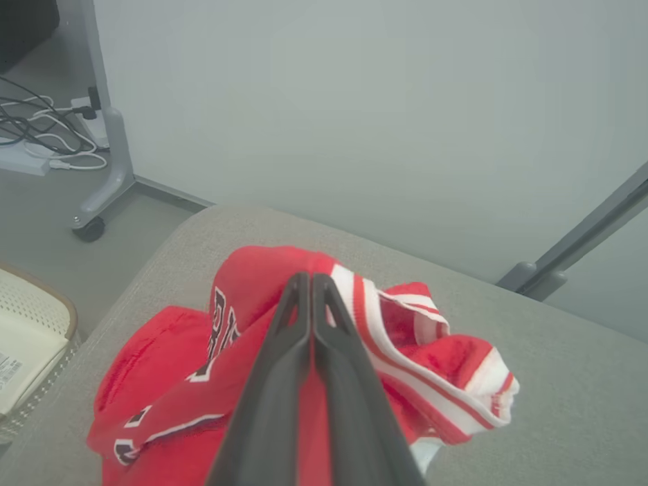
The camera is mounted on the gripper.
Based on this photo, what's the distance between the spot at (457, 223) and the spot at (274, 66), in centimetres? 45.5 cm.
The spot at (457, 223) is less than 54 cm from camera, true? No.
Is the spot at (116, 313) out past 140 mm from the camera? Yes.
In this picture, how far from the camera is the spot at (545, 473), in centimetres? 26.5 cm.
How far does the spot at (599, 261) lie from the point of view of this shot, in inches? 27.0 in.
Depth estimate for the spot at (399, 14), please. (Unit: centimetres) 48.3 cm.
